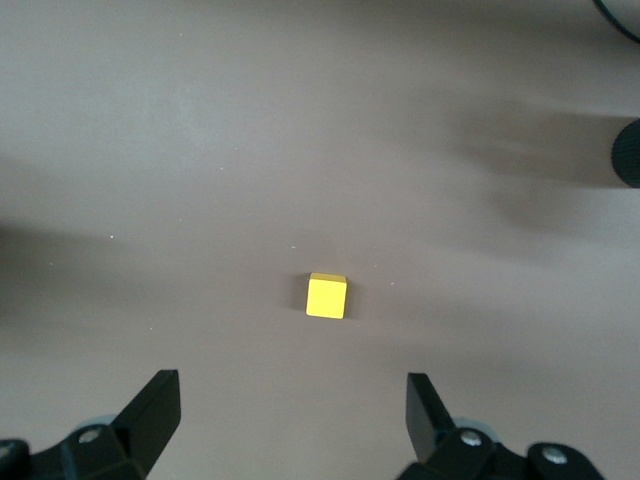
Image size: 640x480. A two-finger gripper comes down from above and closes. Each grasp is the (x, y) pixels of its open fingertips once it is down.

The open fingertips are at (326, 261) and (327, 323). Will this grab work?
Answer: Yes

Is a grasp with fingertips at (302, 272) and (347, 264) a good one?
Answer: No

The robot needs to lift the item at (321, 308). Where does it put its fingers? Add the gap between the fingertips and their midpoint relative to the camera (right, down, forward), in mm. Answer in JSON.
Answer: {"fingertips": [[302, 290], [351, 296]], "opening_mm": 69, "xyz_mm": [6, 72, 541]}

